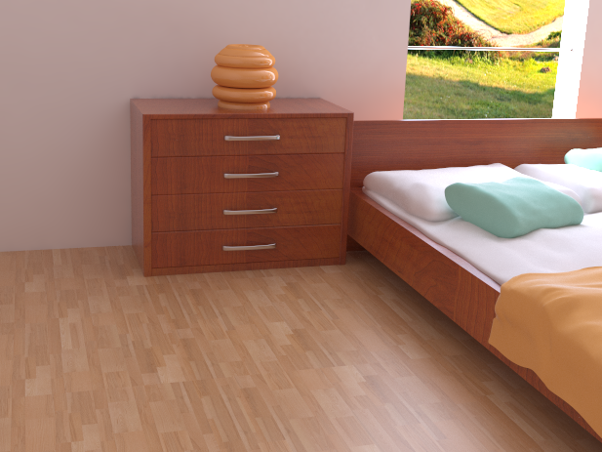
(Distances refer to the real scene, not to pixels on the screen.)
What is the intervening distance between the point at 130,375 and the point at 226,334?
0.41m

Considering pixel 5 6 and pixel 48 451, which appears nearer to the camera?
pixel 48 451

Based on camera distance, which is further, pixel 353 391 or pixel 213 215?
pixel 213 215

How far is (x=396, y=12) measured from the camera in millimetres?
3719

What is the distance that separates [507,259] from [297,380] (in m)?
0.74

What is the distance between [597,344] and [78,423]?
1297 mm

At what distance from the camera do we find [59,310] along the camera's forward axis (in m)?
2.92

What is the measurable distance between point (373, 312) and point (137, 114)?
1.16 m

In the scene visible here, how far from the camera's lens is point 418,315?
301 centimetres

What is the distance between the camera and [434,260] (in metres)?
2.83

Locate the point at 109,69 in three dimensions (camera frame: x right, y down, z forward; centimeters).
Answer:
(-76, -62, 343)

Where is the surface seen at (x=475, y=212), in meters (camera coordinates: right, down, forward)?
(0.59, -0.05, 2.95)

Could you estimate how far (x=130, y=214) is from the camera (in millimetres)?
3616

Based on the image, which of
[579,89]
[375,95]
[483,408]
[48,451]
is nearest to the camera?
[48,451]

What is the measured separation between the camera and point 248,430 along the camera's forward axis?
7.25 ft

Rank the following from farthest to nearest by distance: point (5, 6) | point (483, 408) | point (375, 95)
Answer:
point (375, 95)
point (5, 6)
point (483, 408)

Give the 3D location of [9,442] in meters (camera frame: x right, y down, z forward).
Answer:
(-0.71, 0.53, 2.10)

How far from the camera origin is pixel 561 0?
6.09 meters

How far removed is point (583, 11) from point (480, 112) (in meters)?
2.23

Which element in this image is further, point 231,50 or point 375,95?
point 375,95

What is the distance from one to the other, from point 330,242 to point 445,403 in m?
1.20

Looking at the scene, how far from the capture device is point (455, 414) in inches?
91.9

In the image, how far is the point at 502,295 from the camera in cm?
241
